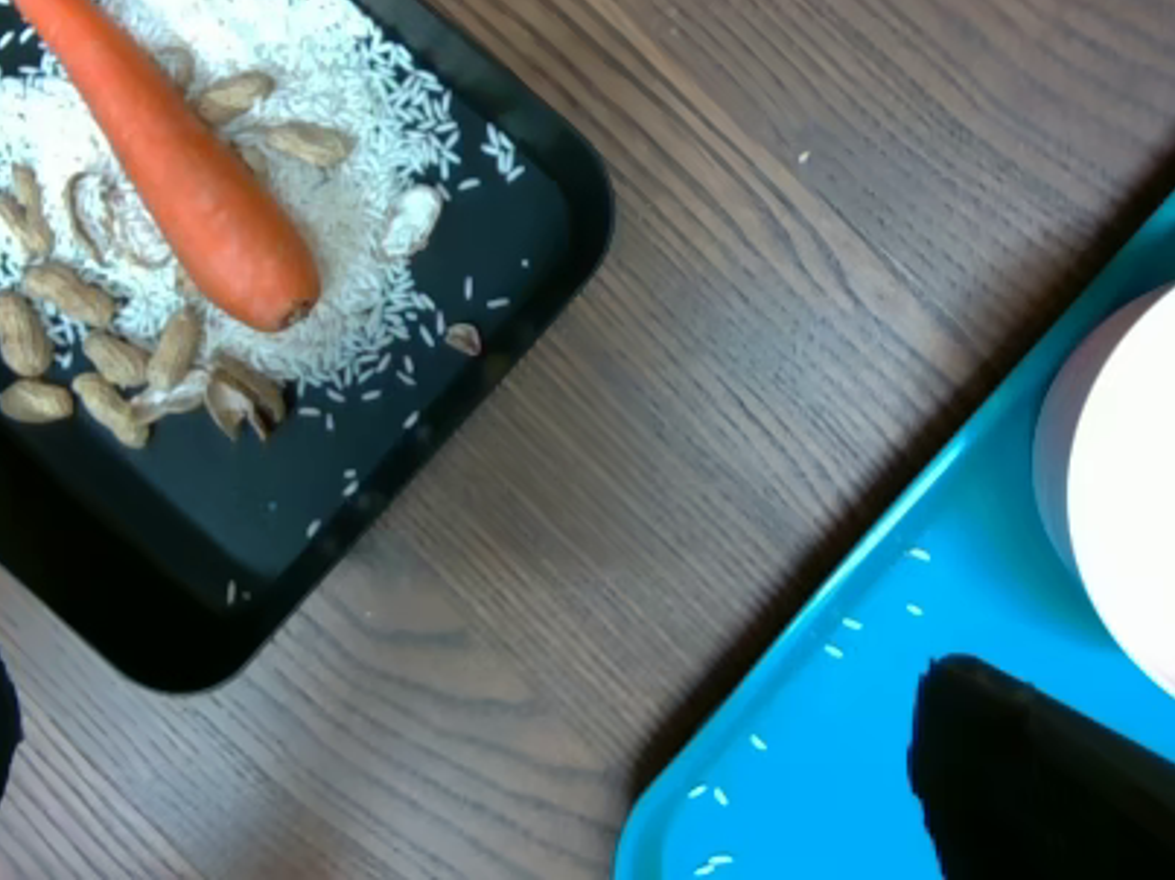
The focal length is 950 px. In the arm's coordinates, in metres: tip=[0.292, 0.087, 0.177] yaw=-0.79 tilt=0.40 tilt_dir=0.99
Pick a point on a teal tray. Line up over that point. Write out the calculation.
Teal tray: at (777, 802)
Going straight down, the gripper lands at: (519, 435)
Offset right in the image ~ 0.075 m
Offset up in the image ~ -0.106 m
Image right, in the arm's axes = (cos(yaw), sin(yaw)) = (cos(-0.79), sin(-0.79)) = (0.704, -0.710)
Image up, in the arm's axes = (-sin(yaw), cos(yaw)) = (0.710, 0.704)
Move = offset right * image right + offset up * image up = 0.075 * (0.704, -0.710) + (-0.106) * (0.710, 0.704) = (-0.022, -0.128) m
Goal = tip + move = (0.292, 0.087) + (-0.022, -0.128) = (0.270, -0.041) m
Length of the move = sqrt((-0.022)**2 + (-0.128)**2) = 0.130 m
Lined up already (within 0.02 m)? 0.130 >= 0.02, so no
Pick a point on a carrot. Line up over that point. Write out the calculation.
Carrot: at (240, 249)
Going straight down, the gripper lands at: (519, 435)
Offset right in the image ~ -0.069 m
Offset up in the image ~ 0.051 m
Image right, in the arm's axes = (cos(yaw), sin(yaw)) = (cos(-0.79), sin(-0.79)) = (0.704, -0.710)
Image up, in the arm's axes = (-sin(yaw), cos(yaw)) = (0.710, 0.704)
Move = offset right * image right + offset up * image up = -0.069 * (0.704, -0.710) + 0.051 * (0.710, 0.704) = (-0.012, 0.085) m
Goal = tip + move = (0.292, 0.087) + (-0.012, 0.085) = (0.280, 0.172) m
Length of the move = sqrt((-0.012)**2 + 0.085**2) = 0.086 m
Lined up already (within 0.02 m)? 0.086 >= 0.02, so no
